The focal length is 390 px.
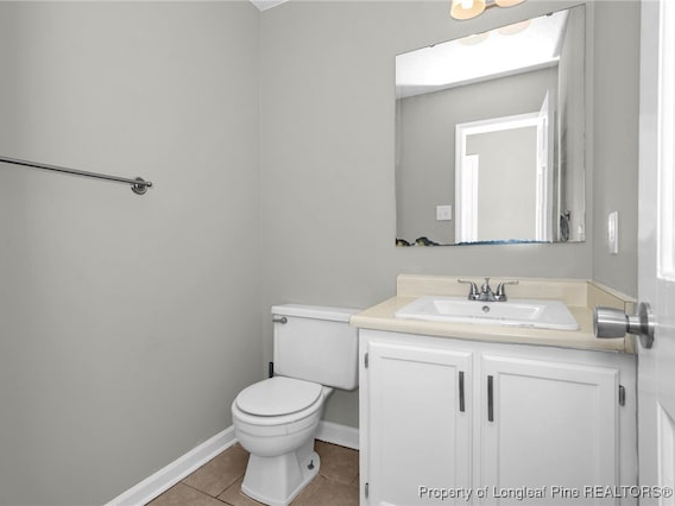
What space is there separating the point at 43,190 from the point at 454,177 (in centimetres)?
163

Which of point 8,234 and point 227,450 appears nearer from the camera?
point 8,234

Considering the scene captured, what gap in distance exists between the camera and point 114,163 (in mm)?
1502

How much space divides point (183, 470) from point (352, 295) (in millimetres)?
1136

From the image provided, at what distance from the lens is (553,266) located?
164 cm

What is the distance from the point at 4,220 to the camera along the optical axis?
119 cm

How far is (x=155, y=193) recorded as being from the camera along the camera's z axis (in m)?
1.66

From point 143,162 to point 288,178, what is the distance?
31.1 inches

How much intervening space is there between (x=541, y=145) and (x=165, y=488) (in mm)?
2181

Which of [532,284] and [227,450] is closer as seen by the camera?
[532,284]

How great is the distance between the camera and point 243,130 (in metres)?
2.14

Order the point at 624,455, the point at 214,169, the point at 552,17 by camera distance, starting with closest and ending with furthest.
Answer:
the point at 624,455 → the point at 552,17 → the point at 214,169

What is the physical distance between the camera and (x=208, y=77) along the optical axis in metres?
1.92

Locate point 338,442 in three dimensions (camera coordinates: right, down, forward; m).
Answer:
(0.00, 1.01, 2.07)

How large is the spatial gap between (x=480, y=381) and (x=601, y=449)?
0.34m

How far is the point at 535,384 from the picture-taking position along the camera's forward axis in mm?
1143

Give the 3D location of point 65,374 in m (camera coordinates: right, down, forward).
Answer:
(-0.95, 0.43, 1.35)

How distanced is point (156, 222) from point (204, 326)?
0.56 metres

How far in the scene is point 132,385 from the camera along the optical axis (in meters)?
1.57

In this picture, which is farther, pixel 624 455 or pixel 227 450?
pixel 227 450

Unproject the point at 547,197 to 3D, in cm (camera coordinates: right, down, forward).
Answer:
(87, -23, 164)

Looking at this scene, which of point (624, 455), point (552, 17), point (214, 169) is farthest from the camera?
point (214, 169)

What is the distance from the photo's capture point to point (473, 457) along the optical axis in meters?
1.23
